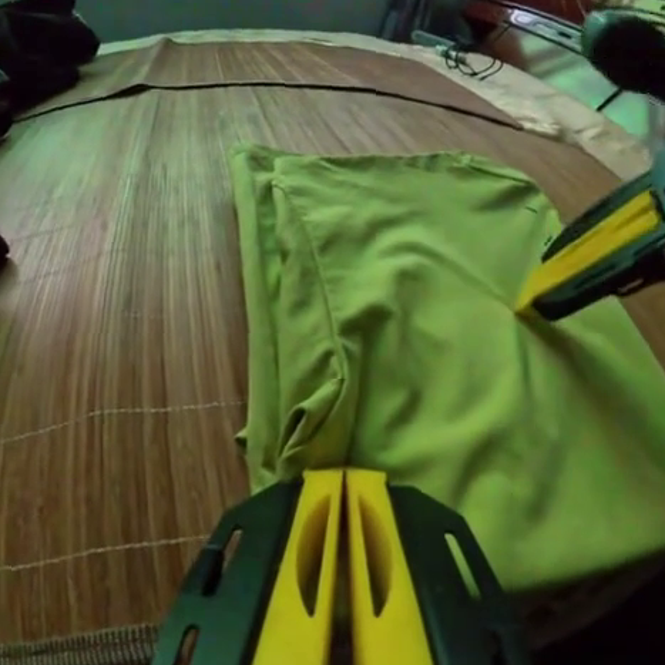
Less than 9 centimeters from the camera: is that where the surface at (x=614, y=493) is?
nope

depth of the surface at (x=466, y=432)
Its depth is about 22.0 centimeters.

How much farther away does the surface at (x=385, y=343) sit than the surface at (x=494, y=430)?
Depth difference is 3.7 centimeters.

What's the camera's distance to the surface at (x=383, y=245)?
It's about 34.8 centimeters away.

